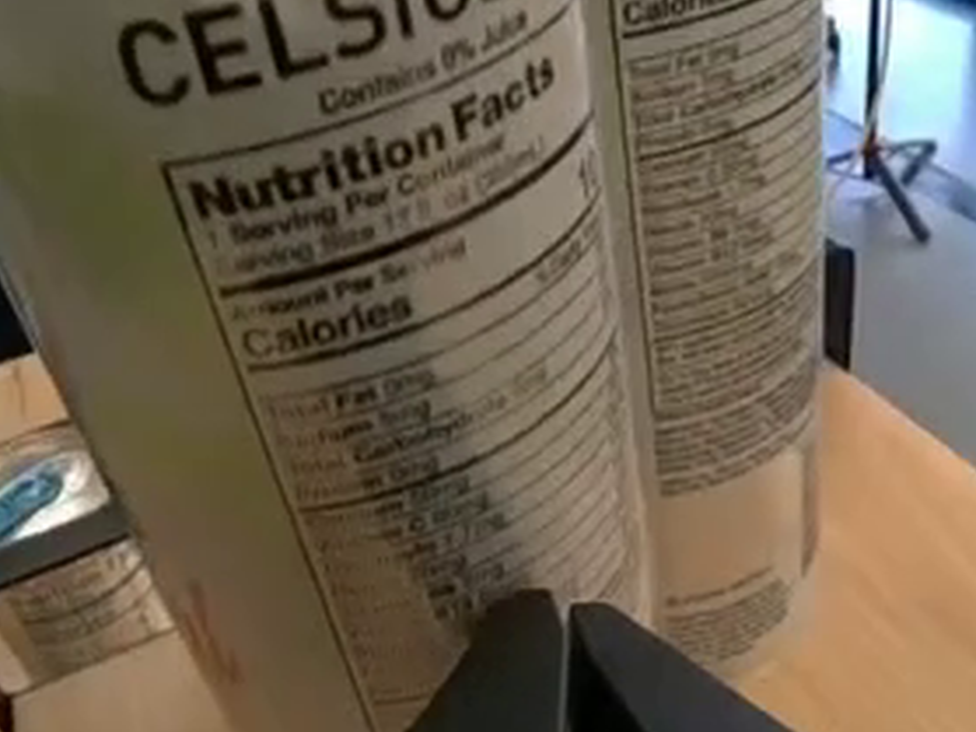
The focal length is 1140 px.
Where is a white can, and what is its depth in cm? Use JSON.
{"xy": [236, 22], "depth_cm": 8.1}
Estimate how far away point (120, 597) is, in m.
0.224
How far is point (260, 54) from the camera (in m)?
0.082
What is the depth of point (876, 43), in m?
2.574
